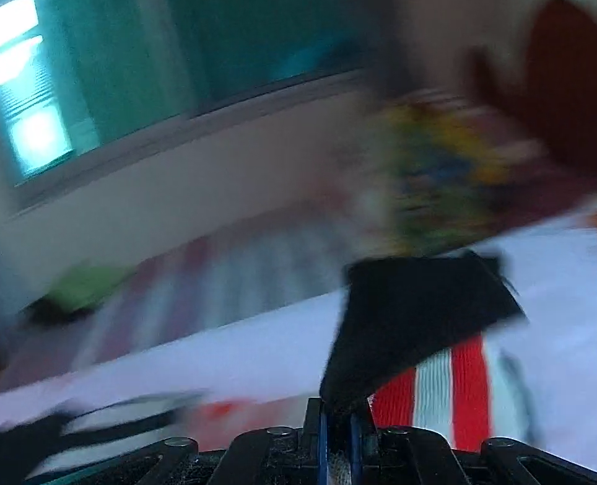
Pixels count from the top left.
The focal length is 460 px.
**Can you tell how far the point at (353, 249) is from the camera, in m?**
Roughly 1.159 m

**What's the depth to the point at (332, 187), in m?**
Roughly 1.743 m

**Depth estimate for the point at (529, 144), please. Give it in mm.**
Roughly 1076 mm

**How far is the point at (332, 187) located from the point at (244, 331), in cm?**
Roughly 138.6 cm

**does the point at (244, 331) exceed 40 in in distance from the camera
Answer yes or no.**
No

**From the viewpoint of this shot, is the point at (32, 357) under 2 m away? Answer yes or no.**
Yes

